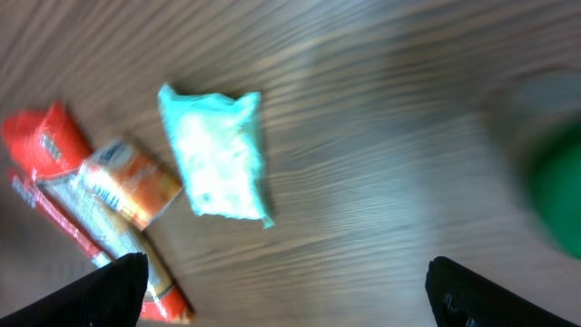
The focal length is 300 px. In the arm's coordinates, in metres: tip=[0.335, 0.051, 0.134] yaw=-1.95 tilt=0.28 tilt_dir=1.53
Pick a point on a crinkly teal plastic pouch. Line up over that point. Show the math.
Crinkly teal plastic pouch: at (211, 122)
Going straight down, the gripper lands at: (340, 116)
Offset right in the picture ≈ -0.090 m
Offset up in the picture ≈ -0.004 m
Picture right, in the arm's axes = (cos(yaw), sin(yaw)) = (cos(-1.95), sin(-1.95)) = (-0.370, -0.929)
Picture up, in the arm's axes = (-sin(yaw), cos(yaw)) = (0.929, -0.370)
Move = offset right * picture right + offset up * picture up = -0.090 * (-0.370, -0.929) + (-0.004) * (0.929, -0.370) = (0.030, 0.085) m
Target = tip + move = (0.335, 0.051) + (0.030, 0.085) = (0.365, 0.136) m
Distance to move = sqrt(0.030^2 + 0.085^2) = 0.090 m
Lined up before moving (within 0.02 m)? 0.090 >= 0.02, so no
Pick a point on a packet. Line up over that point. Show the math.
Packet: at (49, 149)
Going straight down, the gripper lands at: (340, 116)
Offset right in the picture ≈ -0.267 m
Offset up in the picture ≈ -0.049 m
Picture right, in the arm's axes = (cos(yaw), sin(yaw)) = (cos(-1.95), sin(-1.95)) = (-0.370, -0.929)
Picture up, in the arm's axes = (-sin(yaw), cos(yaw)) = (0.929, -0.370)
Move = offset right * picture right + offset up * picture up = -0.267 * (-0.370, -0.929) + (-0.049) * (0.929, -0.370) = (0.053, 0.266) m
Target = tip + move = (0.335, 0.051) + (0.053, 0.266) = (0.388, 0.317) m
Distance to move = sqrt(0.053^2 + 0.266^2) = 0.271 m
Lined up before moving (within 0.02 m)? 0.271 >= 0.02, so no
